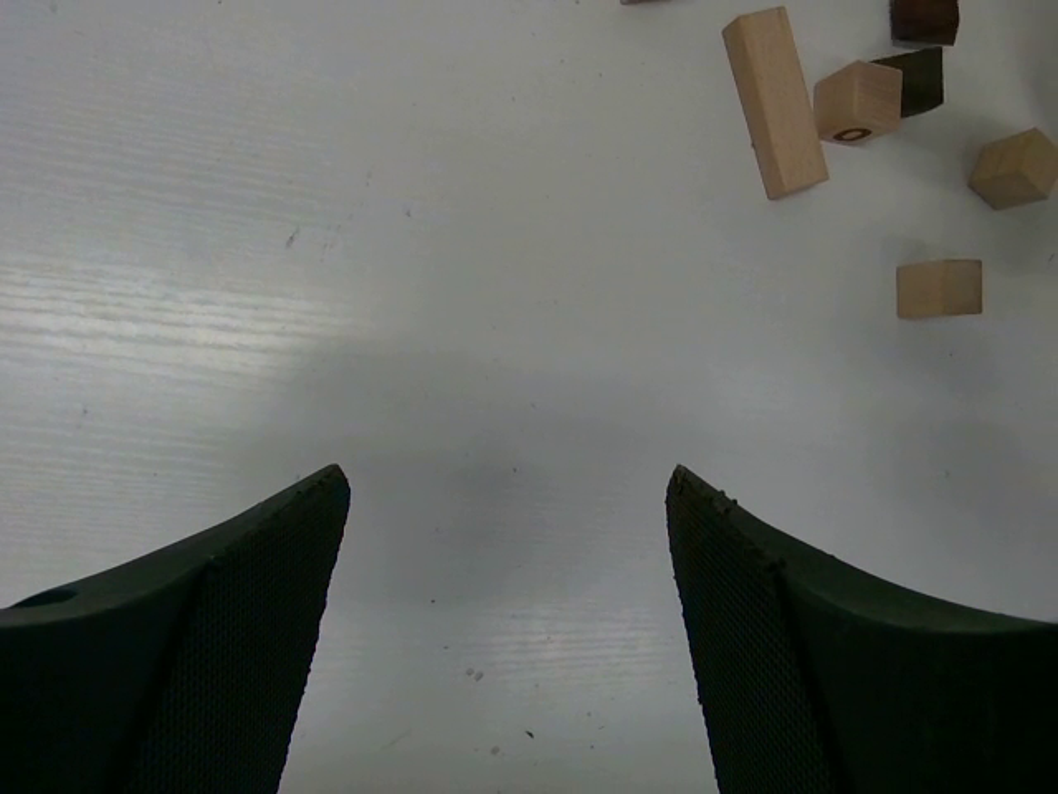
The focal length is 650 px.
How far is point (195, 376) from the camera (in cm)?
26.0
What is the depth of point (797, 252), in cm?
35.0
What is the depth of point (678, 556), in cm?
13.4
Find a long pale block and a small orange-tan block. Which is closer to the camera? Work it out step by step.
Long pale block: pixel (762, 50), depth: about 32.0 cm
Small orange-tan block: pixel (1015, 172), depth: about 36.3 cm
Comparison: 32.0 < 36.3
Closer: long pale block
